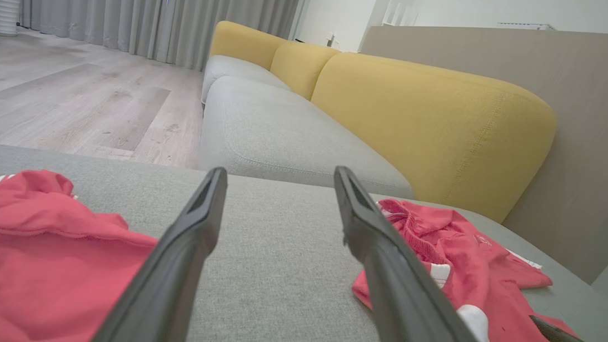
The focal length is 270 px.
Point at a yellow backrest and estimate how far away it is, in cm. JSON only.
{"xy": [457, 125], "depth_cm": 73.3}
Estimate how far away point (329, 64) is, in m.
1.56
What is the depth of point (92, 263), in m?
0.15
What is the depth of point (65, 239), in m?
0.15
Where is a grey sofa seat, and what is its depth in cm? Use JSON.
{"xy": [272, 138], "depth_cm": 69.3}
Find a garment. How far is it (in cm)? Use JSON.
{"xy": [479, 273], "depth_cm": 26.5}
